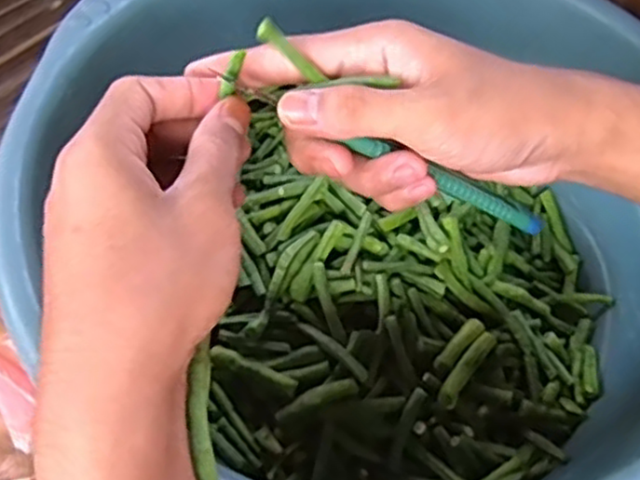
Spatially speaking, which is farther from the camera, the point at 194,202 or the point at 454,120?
the point at 454,120

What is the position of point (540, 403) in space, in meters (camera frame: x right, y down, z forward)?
(0.114, 0.083, 0.363)

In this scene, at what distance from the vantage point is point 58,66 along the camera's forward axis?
34.1 centimetres

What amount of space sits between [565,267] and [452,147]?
20.7cm

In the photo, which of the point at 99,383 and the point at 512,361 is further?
the point at 512,361

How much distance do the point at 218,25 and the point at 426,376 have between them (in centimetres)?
23.7

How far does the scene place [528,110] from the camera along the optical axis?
0.876 ft

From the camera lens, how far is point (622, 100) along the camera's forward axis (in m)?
0.274

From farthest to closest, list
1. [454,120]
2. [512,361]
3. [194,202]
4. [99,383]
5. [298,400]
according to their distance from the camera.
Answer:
[512,361] → [298,400] → [454,120] → [194,202] → [99,383]

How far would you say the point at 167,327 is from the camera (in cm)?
21.2

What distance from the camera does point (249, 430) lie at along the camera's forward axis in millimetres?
343

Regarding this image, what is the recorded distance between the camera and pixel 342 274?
35.8 cm

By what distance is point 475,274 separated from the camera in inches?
15.62

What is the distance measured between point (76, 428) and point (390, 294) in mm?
197

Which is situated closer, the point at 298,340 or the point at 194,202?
the point at 194,202

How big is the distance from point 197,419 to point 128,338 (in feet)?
0.135

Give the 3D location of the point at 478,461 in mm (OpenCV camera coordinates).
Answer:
(76, 105, 340)

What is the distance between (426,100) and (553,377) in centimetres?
19.3

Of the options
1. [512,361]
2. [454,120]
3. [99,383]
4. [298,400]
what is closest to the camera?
[99,383]

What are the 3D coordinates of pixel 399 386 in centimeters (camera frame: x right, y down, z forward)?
(4.0, 7.3, 35.8)

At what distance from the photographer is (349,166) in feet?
0.907

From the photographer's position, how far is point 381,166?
0.937 feet

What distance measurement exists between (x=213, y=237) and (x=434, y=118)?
0.094 metres
